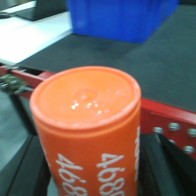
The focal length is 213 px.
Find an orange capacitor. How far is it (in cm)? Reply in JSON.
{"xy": [90, 132], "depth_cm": 7.5}
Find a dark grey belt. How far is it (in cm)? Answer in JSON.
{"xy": [143, 59], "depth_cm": 69.7}
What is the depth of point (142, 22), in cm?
74.7
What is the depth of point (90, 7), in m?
0.813
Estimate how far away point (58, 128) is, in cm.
7.6
